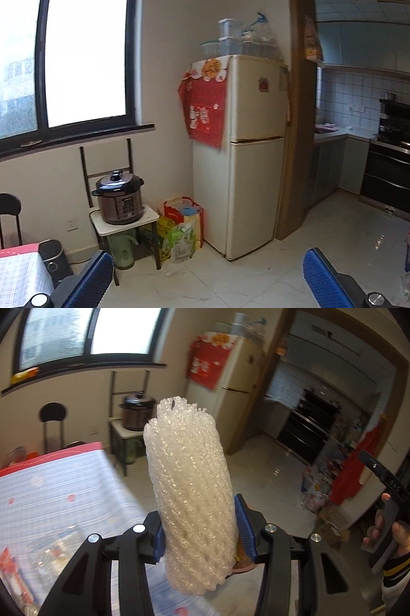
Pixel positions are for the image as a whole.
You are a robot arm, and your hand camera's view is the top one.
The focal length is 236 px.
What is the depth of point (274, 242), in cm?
181.7
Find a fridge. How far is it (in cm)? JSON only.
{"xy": [250, 158], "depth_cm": 138.2}
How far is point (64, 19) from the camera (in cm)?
107.2
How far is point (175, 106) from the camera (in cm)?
165.2
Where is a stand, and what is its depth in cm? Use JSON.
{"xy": [149, 219], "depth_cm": 135.3}
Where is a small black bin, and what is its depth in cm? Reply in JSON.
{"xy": [55, 261], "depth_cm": 117.1}
